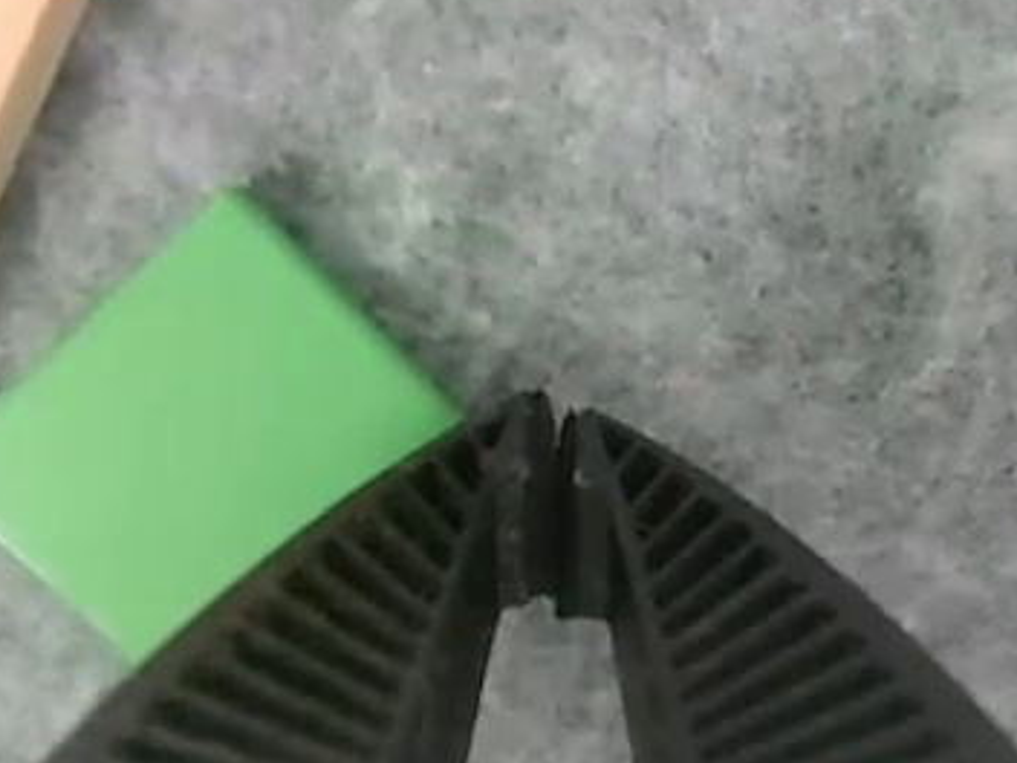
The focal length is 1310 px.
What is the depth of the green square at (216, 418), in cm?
10.8
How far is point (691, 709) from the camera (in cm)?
8.8
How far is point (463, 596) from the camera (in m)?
0.100
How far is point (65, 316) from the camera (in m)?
0.122
